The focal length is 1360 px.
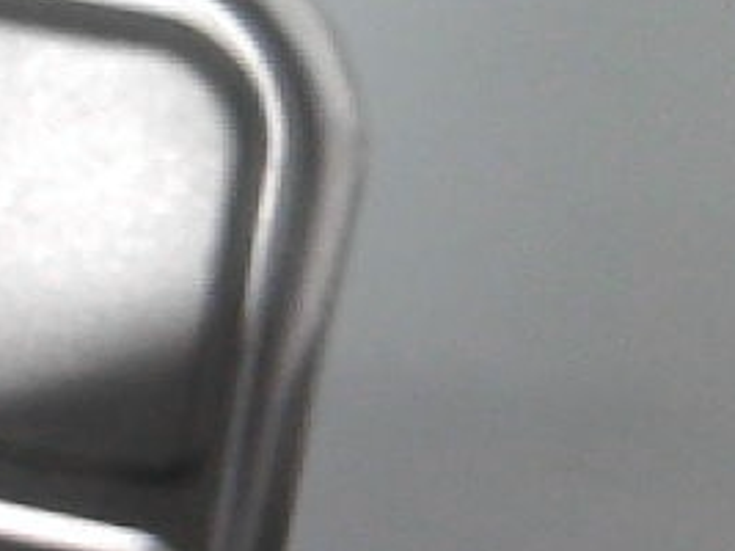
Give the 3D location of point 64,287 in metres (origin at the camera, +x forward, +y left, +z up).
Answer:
(0.112, 0.025, -0.001)

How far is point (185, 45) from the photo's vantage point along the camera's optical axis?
4.25 inches

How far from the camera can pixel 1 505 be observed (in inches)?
4.47

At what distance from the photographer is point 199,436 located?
115 millimetres

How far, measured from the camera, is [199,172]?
111mm

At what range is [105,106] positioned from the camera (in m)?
0.11

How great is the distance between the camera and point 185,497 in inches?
4.50

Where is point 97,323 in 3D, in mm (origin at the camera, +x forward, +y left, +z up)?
(113, 23, -4)

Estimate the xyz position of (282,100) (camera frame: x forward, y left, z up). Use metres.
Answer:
(0.108, 0.007, 0.014)

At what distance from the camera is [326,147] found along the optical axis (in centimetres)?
10.9

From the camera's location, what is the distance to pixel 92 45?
0.11 metres

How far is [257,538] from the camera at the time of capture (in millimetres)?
112
